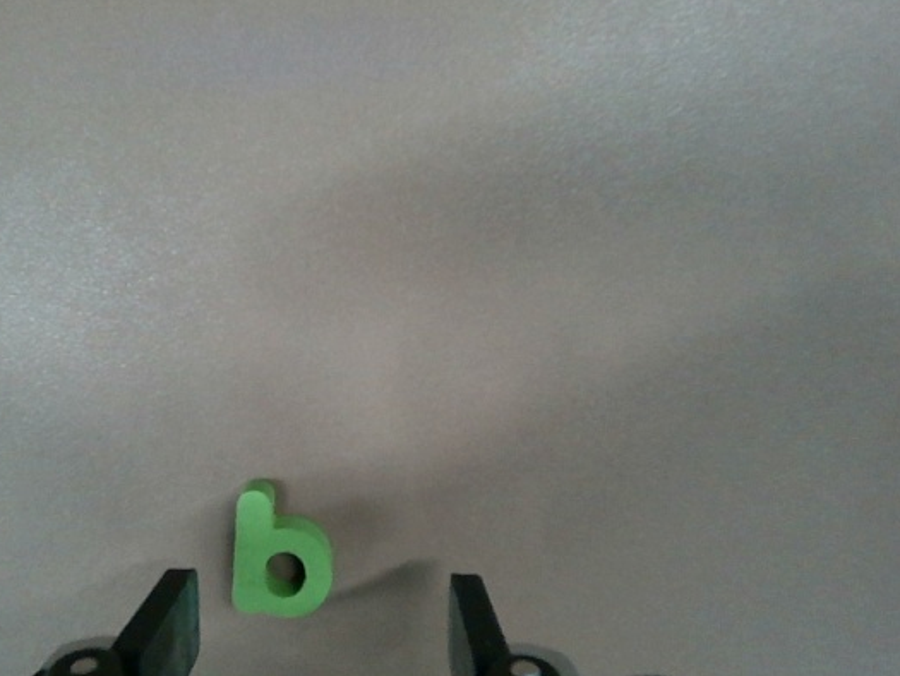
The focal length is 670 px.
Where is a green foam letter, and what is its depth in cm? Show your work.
Location: (264, 534)
Edges: (235, 549), (331, 549)
Size in the image = 331 − 235 = 96 px
Real size ≈ 2.3 cm
Depth = focal length × real size ÷ size in the image = 670 × 2.3 ÷ 96 = 16.1 cm
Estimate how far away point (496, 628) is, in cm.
13.1
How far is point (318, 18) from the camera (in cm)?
14.6
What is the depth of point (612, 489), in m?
0.166
